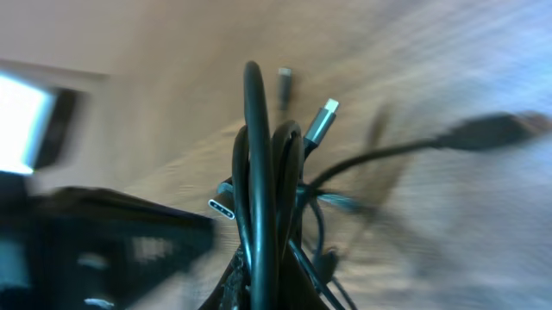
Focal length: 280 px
> Between the spot at pixel (491,202) and the spot at pixel (301,49), which is further from where the shot was taken?
The spot at pixel (301,49)
> What's the range from the camera to the spot at pixel (263,162) in centimetres? Roughly is fine. Spell it out.
Seven centimetres
> Give me the direct distance from the spot at pixel (458,105) to the spot at pixel (491,202). Give it in centimetres. Roughly is fine. Spell it out.
Six centimetres
> What distance separates the spot at pixel (458,105) from the camera in centimetres? Roughly is fine. Spell it out.
Sixteen centimetres
> How far away from the viewer does the spot at pixel (478,22) sit in centimetres? Roughly is fine. Spell it out.
Fifteen centimetres
